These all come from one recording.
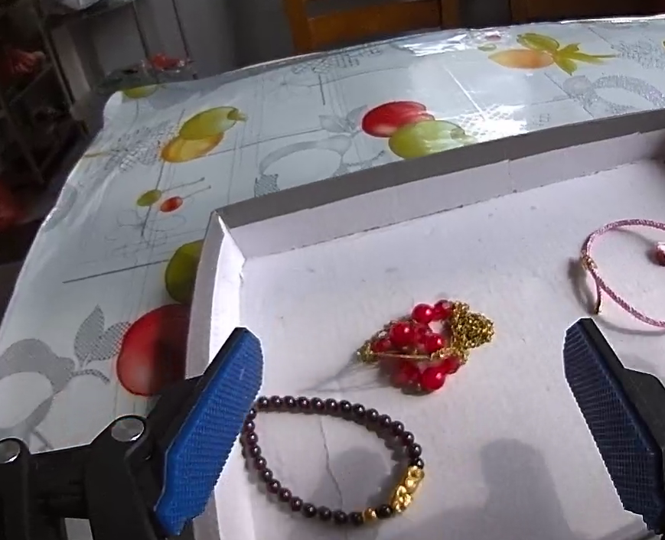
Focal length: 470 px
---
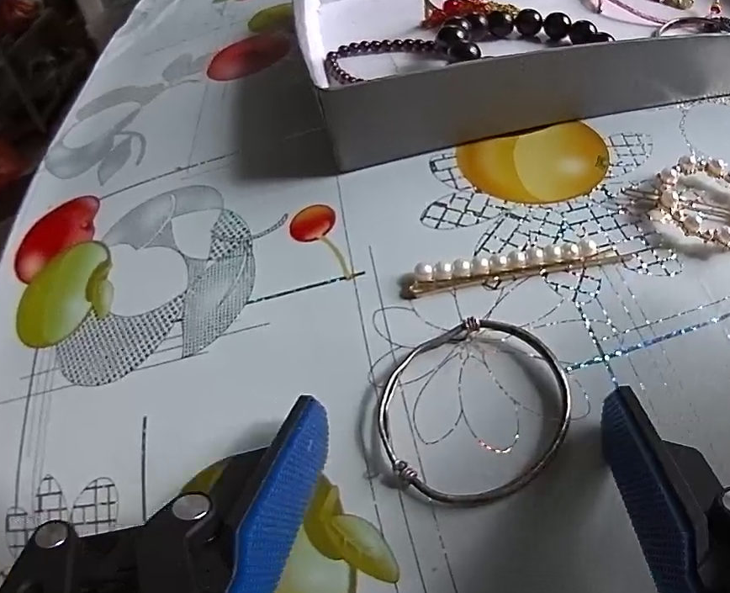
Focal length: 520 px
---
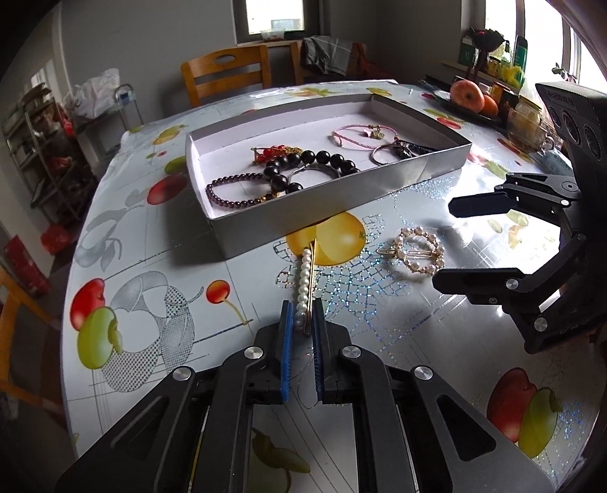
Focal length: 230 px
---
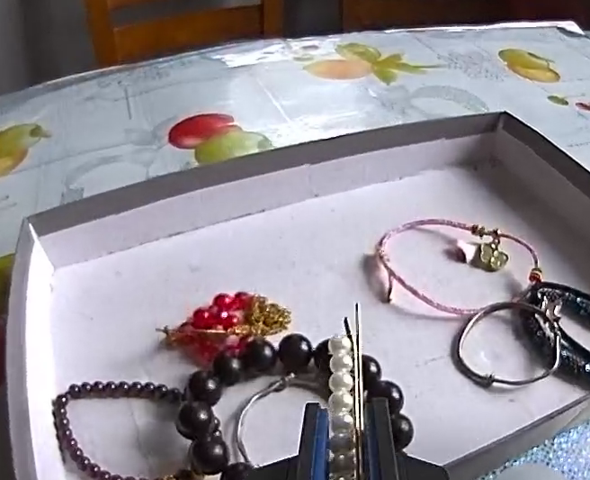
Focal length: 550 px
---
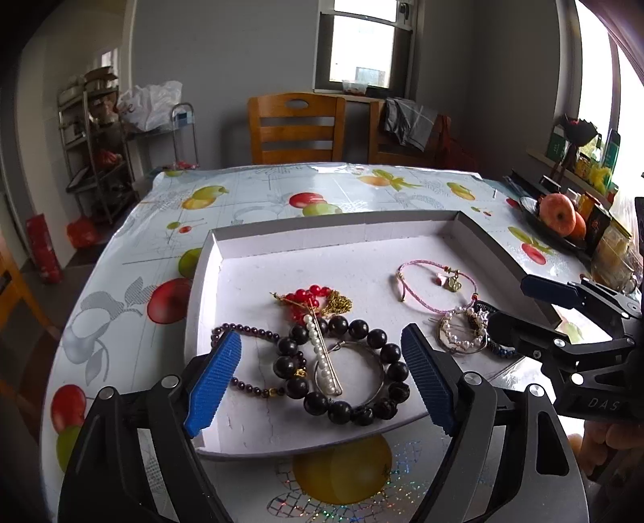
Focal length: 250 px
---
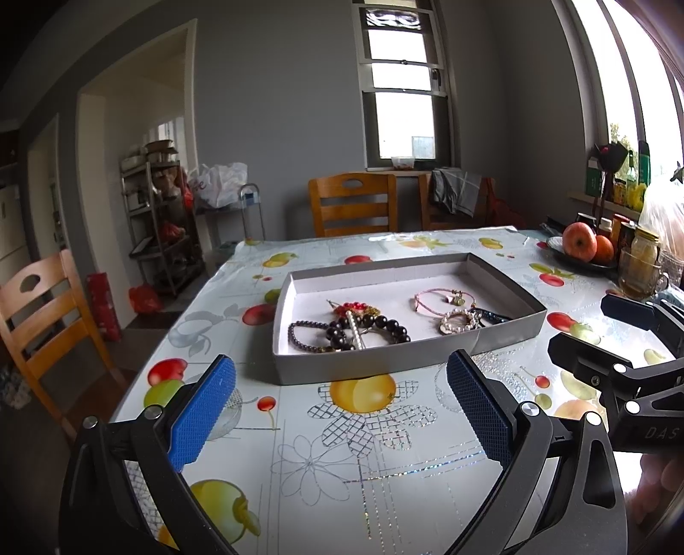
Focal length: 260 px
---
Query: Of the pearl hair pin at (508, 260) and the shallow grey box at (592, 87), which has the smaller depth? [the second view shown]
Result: the pearl hair pin
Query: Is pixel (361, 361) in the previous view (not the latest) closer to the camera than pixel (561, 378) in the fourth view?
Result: yes
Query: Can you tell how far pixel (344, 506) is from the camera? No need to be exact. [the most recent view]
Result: 5 inches
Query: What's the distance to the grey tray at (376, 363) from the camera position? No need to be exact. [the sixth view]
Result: 9 inches
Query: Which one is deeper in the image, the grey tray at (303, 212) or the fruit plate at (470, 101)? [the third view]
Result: the fruit plate
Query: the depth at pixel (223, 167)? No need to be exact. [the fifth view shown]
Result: 43 inches
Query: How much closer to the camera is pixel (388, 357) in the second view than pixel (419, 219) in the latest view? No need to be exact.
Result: 47 inches
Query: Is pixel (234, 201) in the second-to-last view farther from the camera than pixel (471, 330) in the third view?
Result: yes
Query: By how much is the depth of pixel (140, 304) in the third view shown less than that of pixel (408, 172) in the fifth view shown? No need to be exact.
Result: 14 inches
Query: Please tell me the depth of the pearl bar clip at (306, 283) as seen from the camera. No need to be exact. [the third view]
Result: 6 inches
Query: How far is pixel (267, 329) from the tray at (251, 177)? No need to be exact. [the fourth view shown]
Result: 4 inches
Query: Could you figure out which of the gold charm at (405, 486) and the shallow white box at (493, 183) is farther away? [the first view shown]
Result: the shallow white box
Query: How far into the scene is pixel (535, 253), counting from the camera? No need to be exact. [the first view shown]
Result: 8 inches
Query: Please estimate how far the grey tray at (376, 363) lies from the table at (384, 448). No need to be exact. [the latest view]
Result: 3 inches
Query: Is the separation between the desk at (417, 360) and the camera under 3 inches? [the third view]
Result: no
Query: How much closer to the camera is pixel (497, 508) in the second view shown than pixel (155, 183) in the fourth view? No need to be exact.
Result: 7 inches
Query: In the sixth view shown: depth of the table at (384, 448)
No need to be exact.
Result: 6 inches
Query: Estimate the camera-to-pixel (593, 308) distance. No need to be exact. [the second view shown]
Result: 5 inches
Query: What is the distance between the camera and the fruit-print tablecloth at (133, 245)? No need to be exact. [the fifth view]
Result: 10 inches
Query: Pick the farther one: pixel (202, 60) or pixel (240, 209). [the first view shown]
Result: pixel (202, 60)
